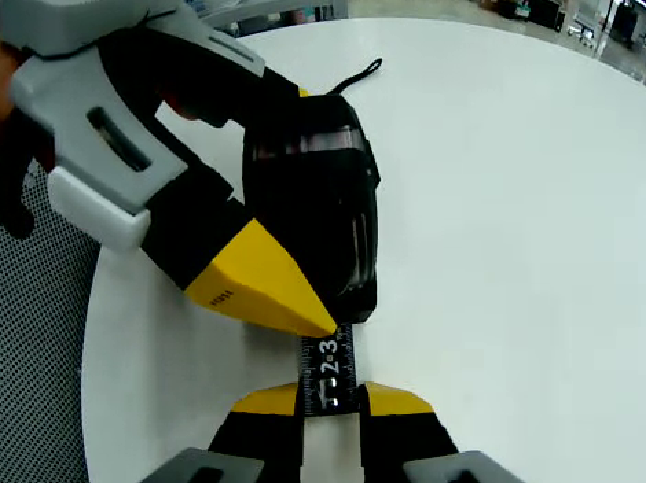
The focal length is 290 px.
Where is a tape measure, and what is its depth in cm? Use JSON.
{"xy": [327, 379], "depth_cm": 11.3}
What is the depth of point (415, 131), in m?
0.203
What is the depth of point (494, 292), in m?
0.140
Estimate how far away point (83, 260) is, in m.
0.178
